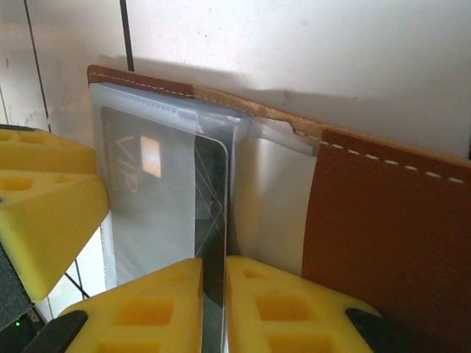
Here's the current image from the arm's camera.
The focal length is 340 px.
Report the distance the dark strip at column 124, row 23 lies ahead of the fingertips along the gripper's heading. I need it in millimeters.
About 55 mm.
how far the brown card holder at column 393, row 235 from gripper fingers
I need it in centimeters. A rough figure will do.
It measures 5 cm.
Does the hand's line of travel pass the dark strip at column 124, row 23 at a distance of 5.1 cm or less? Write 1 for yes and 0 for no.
0
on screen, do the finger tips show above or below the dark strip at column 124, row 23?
The finger tips appear below the dark strip at column 124, row 23 in the picture.
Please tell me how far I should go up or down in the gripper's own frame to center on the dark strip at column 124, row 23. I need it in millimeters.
Move 59 mm up.
